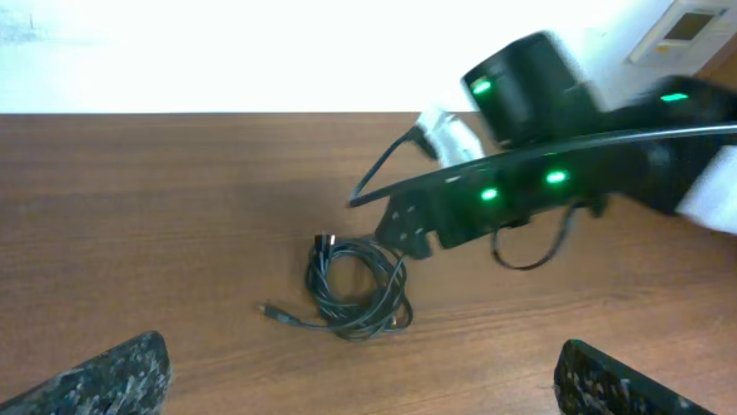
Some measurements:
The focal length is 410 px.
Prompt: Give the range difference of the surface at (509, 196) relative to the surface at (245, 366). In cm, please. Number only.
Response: -12.8

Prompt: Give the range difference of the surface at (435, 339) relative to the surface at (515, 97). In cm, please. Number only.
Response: 23.3

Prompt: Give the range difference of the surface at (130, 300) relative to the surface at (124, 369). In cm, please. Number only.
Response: 38.6

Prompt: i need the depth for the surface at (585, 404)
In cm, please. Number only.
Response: 8.4

